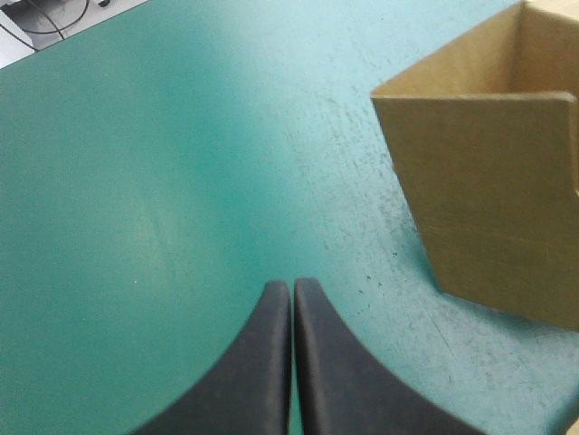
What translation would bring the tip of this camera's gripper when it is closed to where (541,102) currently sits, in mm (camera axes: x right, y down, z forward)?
(107, -71, 71)

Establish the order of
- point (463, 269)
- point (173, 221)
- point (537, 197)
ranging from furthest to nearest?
point (173, 221)
point (463, 269)
point (537, 197)

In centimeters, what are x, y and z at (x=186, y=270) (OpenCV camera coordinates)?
(-9.1, 6.9, 41.2)

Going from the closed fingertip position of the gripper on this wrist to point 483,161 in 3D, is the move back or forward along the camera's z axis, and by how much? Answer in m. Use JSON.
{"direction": "forward", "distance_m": 0.113}

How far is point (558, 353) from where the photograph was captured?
1.049 ft

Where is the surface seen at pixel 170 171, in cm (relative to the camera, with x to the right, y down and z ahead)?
(-11.8, -2.4, 45.9)

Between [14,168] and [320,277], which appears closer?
[320,277]

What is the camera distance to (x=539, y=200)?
0.752 ft

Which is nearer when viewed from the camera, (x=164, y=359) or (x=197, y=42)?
(x=164, y=359)

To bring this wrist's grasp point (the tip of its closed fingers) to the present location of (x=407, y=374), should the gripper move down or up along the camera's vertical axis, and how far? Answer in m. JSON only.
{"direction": "down", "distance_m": 0.103}

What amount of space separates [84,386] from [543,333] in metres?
0.37

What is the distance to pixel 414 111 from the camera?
238mm

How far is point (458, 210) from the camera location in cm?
27.3

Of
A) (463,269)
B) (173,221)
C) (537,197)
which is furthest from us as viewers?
(173,221)

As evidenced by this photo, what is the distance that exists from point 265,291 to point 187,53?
1.529 ft

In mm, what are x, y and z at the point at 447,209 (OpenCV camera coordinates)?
(100, 9, 280)

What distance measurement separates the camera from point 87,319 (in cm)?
41.6

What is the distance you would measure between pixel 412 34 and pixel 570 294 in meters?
0.29

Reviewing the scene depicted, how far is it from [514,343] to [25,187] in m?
0.49

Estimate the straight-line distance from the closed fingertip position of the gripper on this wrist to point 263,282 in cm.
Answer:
27.6

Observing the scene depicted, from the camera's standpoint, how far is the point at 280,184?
0.42m

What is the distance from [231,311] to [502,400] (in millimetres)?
216

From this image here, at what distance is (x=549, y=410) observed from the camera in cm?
30.8

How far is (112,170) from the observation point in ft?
1.56

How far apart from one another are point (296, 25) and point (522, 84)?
0.805ft

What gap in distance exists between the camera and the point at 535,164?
0.21m

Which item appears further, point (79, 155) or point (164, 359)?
point (79, 155)
